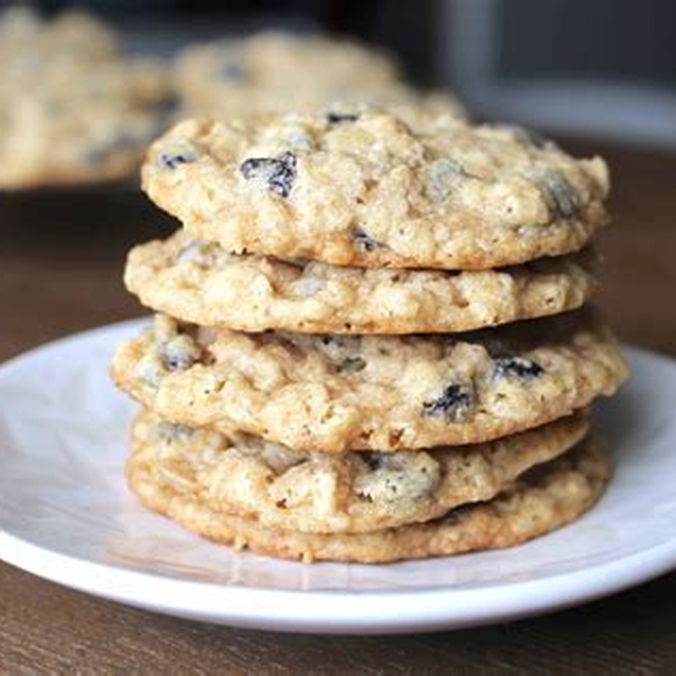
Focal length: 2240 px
* **the stack of cookies at pixel <369, 336> - width:** 0.09m
* **the top cookie at pixel <377, 189> depth from viewpoint:** 0.40m
* **the cookie at pixel <373, 383> length:** 0.09m
* **the top cookie at pixel <377, 189> maximum length:** 0.08m
* **distance the stack of cookies at pixel <369, 336> to the white ceramic plate at pixel <140, 559>:** 0.06m
